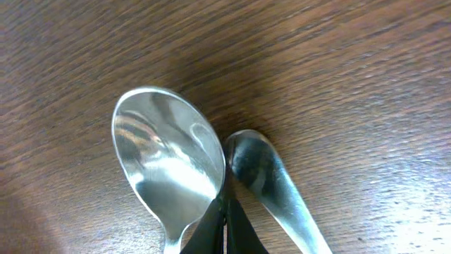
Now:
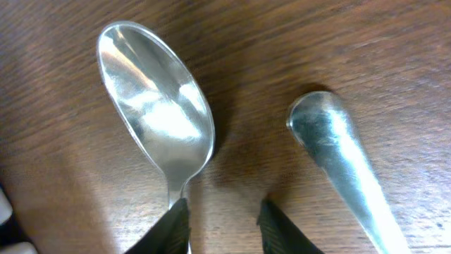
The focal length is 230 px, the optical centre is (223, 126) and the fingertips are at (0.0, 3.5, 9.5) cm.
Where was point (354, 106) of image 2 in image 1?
[276, 140]
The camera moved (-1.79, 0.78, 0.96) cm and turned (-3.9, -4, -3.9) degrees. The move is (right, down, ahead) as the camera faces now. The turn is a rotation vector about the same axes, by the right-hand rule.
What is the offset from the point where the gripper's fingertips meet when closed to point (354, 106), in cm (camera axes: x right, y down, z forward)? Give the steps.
In image 1: (276, 140)
Lens distortion: small
Corrected for the turn = (276, 140) rotated by (3.9, 4, 3.9) degrees = (292, 129)
Parallax in x = 292 - 354 = -62 px
Pixels from centre = 292 - 223 = 69 px
Depth = (focal length * move right - pixels from centre * move ahead) / parallax = (230 * (-1.79) - 69 * 0.96) / (-62) = (-411.7 - 66.24) / (-62) = -477.94 / (-62) = 7.7 cm
Right of the camera = (x - centre x) * depth / focal length = (354 - 223) * 7.7 / 230 = 4.4 cm
Down from the camera = (y - centre y) * depth / focal length = (106 - 126) * 7.7 / 230 = -0.7 cm
From the fingertips = (right, down, depth) - fingertips = (4.4, -0.7, 7.7) - (0.0, 3.5, 9.5) = (4.4, -4.2, -1.8) cm
Between the fingers? no
